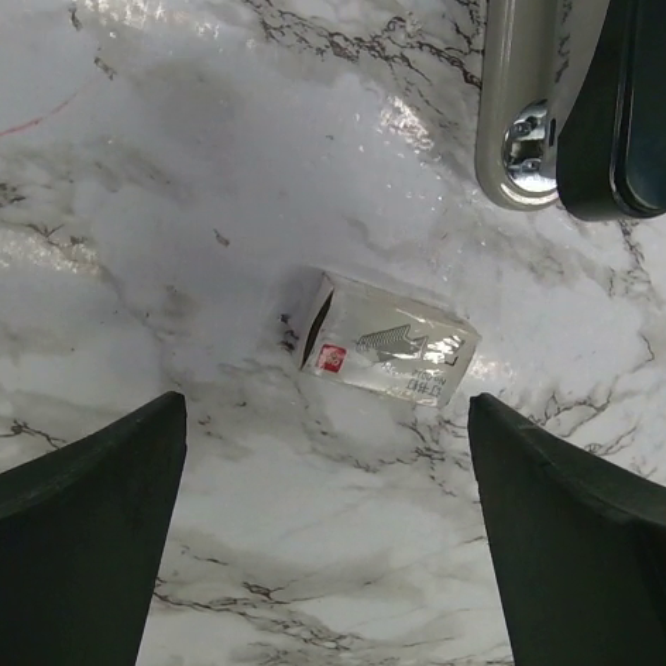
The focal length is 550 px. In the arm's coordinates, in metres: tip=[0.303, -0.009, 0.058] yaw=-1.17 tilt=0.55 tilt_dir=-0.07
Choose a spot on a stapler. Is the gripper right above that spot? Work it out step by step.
Stapler: at (598, 76)
Spot straight below the gripper: (306, 361)
Error right in the image: about 0.063 m
Error up in the image: about 0.081 m
Image right, in the arm's axes = (cos(yaw), sin(yaw)) = (cos(-1.17), sin(-1.17)) = (0.390, -0.921)
Image up, in the arm's axes = (-sin(yaw), cos(yaw)) = (0.921, 0.390)
Move = error right * image right + error up * image up = 0.063 * (0.390, -0.921) + 0.081 * (0.921, 0.390) = (0.099, -0.026) m
Goal = tip + move = (0.303, -0.009) + (0.099, -0.026) = (0.402, -0.035) m
Distance to move = sqrt(0.099^2 + (-0.026)^2) = 0.102 m
Lined up (within 0.02 m)? 0.102 >= 0.02, so no
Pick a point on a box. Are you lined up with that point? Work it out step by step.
Box: at (367, 337)
Spot straight below the gripper: (306, 361)
Error right in the image: about 0.020 m
Error up in the image: about 0.006 m
Image right, in the arm's axes = (cos(yaw), sin(yaw)) = (cos(-1.17), sin(-1.17)) = (0.390, -0.921)
Image up, in the arm's axes = (-sin(yaw), cos(yaw)) = (0.921, 0.390)
Move = error right * image right + error up * image up = 0.020 * (0.390, -0.921) + 0.006 * (0.921, 0.390) = (0.013, -0.016) m
Goal = tip + move = (0.303, -0.009) + (0.013, -0.016) = (0.316, -0.025) m
Distance to move = sqrt(0.013^2 + (-0.016)^2) = 0.021 m
Lined up (within 0.02 m)? 0.021 >= 0.02, so no
